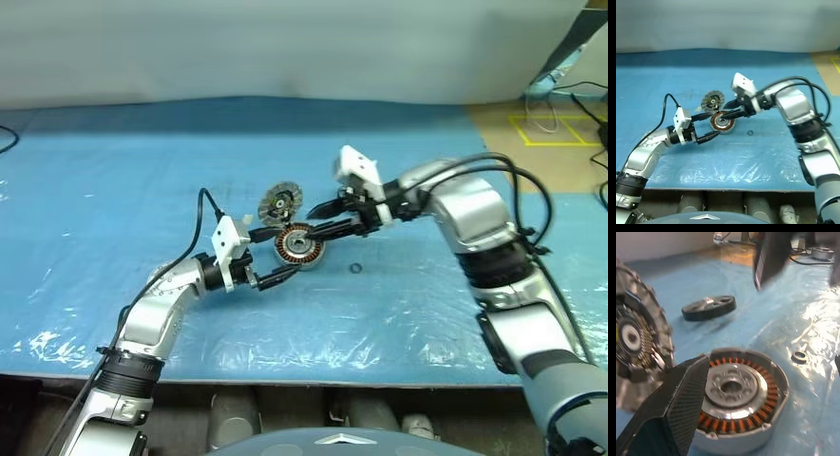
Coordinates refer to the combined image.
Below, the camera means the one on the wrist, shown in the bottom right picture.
Question: How long is the spoked rotor at (708,308) in reality?
Answer: 78 millimetres

Question: For this image, determine the depth of the spoked rotor at (708,308).
Answer: 255 millimetres

